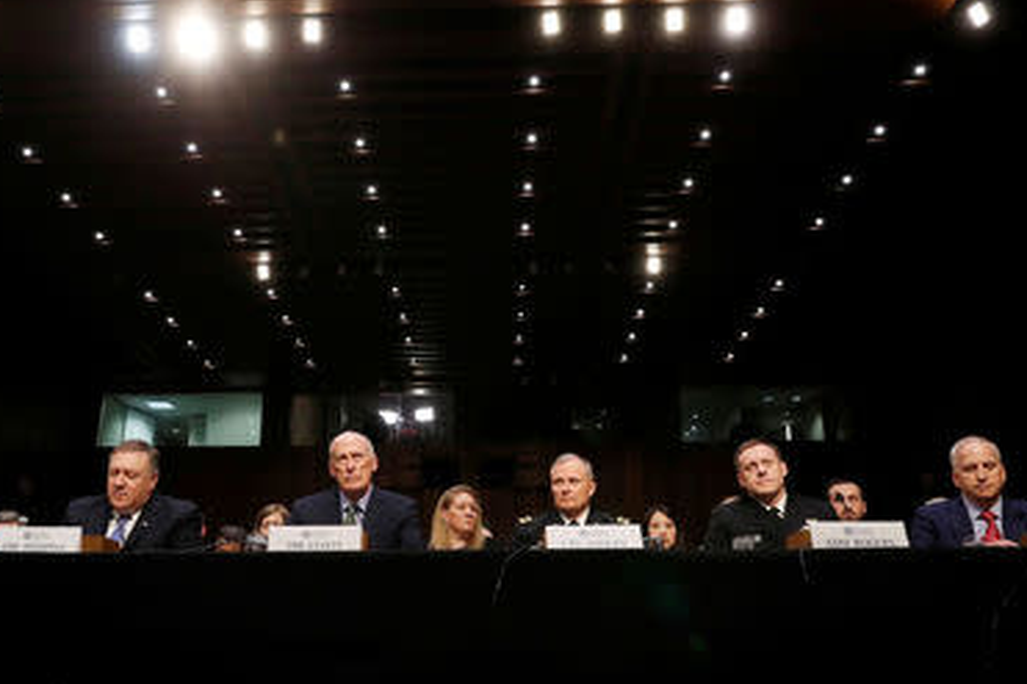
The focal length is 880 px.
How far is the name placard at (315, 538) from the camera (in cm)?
241.6
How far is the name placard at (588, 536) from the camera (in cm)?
241.2
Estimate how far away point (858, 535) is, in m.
2.473
